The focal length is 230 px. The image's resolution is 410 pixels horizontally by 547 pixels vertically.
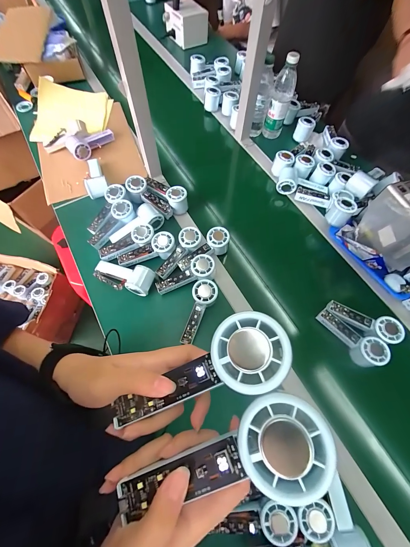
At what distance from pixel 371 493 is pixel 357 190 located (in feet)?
2.311

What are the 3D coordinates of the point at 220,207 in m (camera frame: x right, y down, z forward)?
(0.092, -0.386, 1.350)

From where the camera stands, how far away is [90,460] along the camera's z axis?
22.4 cm

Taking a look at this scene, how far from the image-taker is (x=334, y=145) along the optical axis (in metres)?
0.736

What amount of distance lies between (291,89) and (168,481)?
3.039ft

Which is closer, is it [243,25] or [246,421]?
[246,421]

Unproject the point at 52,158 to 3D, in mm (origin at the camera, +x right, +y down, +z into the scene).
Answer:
(-493, -370, 749)

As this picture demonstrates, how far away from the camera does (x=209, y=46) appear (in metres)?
1.087

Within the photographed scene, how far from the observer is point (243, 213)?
4.416ft

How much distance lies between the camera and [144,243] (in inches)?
23.05

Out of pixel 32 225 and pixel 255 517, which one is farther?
pixel 32 225

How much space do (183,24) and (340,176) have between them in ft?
3.345

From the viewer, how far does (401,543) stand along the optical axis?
1.446 feet

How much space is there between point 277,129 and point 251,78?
17.7cm

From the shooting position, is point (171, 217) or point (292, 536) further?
point (171, 217)

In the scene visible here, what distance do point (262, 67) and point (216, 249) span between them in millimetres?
558

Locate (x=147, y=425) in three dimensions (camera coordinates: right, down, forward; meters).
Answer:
(-0.048, 0.127, 0.194)

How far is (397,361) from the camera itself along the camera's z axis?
1.942 feet

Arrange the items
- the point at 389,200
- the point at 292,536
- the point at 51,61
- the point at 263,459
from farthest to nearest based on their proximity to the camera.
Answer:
1. the point at 51,61
2. the point at 389,200
3. the point at 292,536
4. the point at 263,459

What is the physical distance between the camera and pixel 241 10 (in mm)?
1257

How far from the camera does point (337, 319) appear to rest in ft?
1.768

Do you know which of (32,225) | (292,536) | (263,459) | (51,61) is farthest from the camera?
(32,225)

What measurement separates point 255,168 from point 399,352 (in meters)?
0.824
